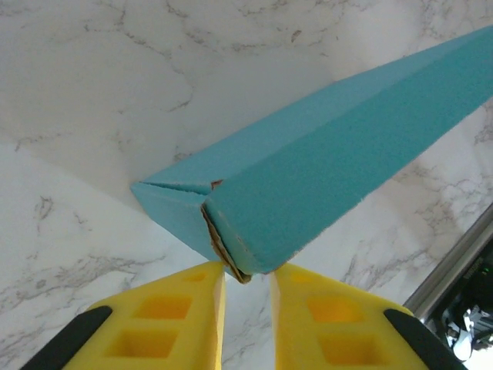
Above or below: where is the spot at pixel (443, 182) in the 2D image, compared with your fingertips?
Above
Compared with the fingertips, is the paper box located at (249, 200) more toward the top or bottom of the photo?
Top
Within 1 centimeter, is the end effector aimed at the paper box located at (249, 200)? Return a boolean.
False
